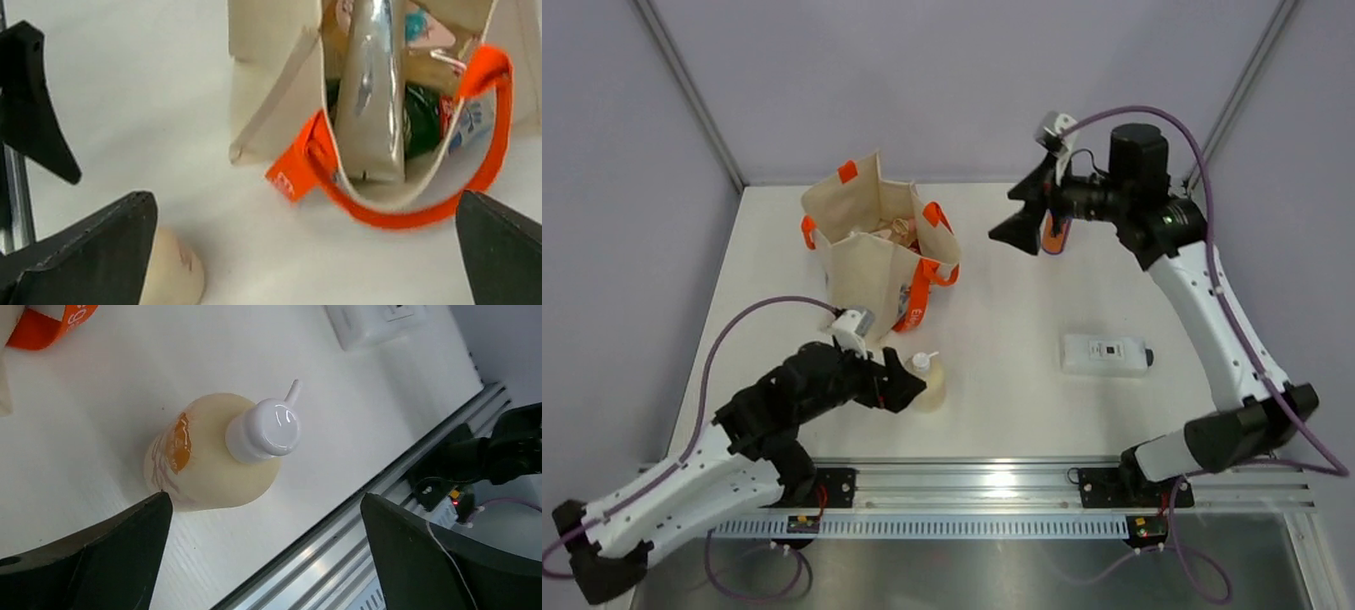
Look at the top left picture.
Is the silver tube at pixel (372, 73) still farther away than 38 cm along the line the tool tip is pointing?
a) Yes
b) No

b) No

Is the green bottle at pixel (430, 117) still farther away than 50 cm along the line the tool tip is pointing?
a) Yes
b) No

b) No

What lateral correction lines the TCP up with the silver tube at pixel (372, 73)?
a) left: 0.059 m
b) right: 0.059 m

b) right: 0.059 m

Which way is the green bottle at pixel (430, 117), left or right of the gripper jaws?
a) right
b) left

a) right

